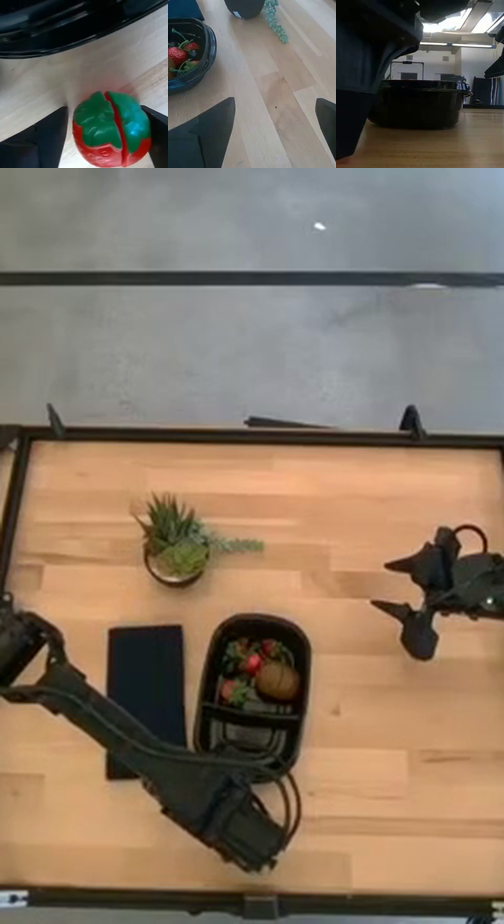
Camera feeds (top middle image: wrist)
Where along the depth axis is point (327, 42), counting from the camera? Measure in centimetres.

About 29.5 cm.

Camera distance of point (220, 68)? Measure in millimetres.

About 269 mm.

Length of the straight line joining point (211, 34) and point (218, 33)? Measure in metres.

About 0.078 m.

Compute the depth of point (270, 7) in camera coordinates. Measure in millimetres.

About 321 mm.

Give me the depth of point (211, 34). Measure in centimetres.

About 25.2 cm.

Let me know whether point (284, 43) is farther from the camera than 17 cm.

Yep.

